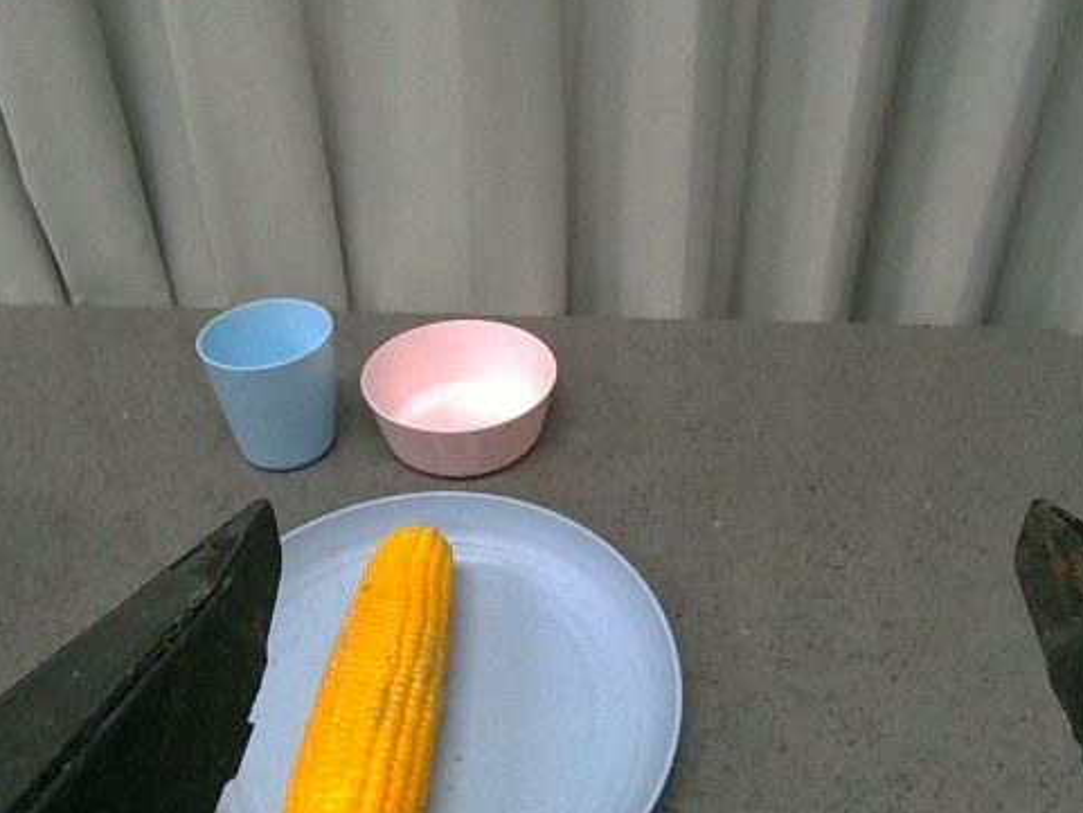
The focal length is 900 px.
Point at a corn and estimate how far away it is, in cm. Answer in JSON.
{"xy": [363, 762], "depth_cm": 32.3}
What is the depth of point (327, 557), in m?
0.457
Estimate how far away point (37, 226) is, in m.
0.701
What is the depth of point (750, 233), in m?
0.705
